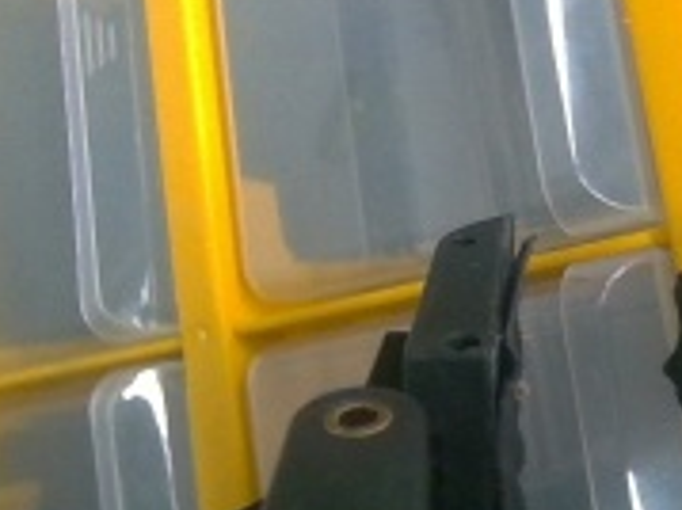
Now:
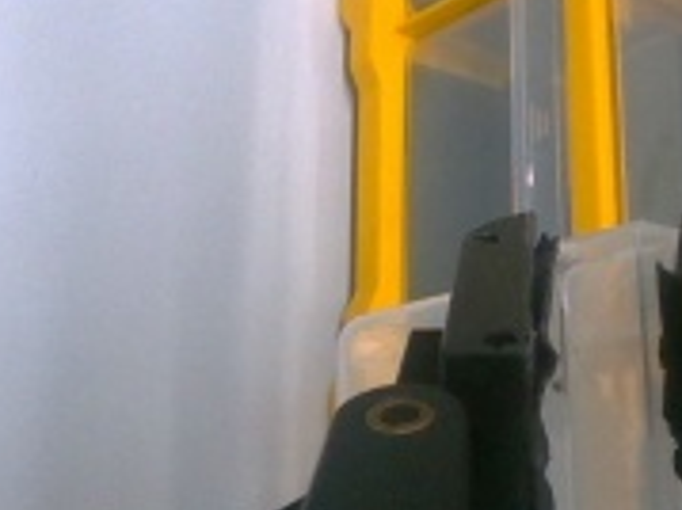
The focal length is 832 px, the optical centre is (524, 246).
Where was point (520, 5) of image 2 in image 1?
out of view
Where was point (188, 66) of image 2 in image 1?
out of view
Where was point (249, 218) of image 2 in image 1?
out of view
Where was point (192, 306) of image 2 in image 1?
out of view
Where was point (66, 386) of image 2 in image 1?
out of view
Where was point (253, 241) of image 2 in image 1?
out of view
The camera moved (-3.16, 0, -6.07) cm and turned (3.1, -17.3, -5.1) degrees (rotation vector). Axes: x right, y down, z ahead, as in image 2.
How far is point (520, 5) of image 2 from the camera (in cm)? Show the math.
In image 1: out of view, so can't triangulate
Depth by eye ≈ 25.3 cm
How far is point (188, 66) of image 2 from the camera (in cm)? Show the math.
In image 1: out of view, so can't triangulate
Depth by eye ≈ 27.3 cm
